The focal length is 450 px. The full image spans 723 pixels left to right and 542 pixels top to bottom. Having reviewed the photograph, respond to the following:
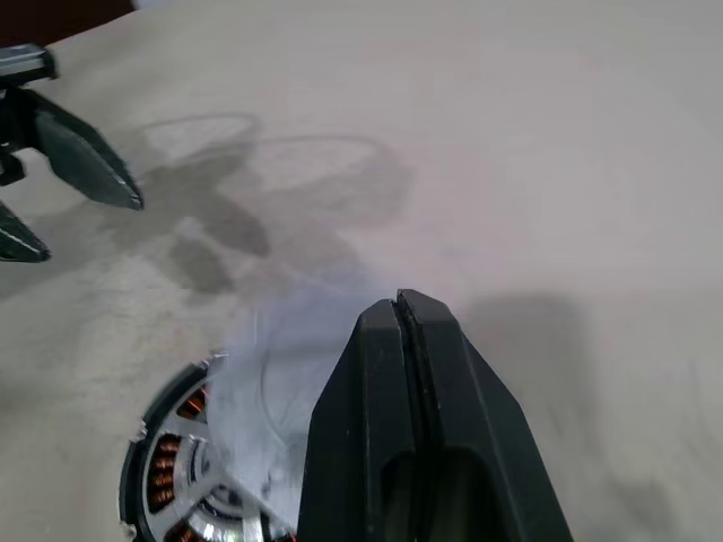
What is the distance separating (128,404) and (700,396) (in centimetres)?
24.4

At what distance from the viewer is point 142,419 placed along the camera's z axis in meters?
0.182

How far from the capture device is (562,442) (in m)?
0.172

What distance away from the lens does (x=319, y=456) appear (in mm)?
62

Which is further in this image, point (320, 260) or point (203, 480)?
point (320, 260)

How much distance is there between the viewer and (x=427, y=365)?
0.070 m

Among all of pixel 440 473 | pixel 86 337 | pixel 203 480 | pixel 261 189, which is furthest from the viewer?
pixel 261 189

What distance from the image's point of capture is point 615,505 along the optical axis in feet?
0.515

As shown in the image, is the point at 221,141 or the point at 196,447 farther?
the point at 221,141

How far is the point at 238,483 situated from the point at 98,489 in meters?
0.065

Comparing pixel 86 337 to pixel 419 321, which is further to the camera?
pixel 86 337

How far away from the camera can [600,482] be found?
0.162 m

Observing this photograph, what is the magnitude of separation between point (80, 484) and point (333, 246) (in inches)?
6.30

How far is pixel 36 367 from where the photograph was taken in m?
0.224

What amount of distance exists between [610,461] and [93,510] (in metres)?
0.202

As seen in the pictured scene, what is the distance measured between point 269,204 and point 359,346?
0.724 ft

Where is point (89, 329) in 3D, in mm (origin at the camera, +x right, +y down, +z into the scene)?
(-142, 31, 236)

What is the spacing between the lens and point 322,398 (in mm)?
72

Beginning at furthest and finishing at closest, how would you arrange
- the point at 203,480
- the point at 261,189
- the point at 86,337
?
the point at 261,189
the point at 86,337
the point at 203,480

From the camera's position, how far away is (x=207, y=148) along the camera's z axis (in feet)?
1.085

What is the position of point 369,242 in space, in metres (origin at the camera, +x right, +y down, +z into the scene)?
(0.008, -0.016, 0.251)

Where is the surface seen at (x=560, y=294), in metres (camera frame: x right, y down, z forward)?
(0.098, 0.011, 0.213)

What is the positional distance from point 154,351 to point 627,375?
0.217 metres
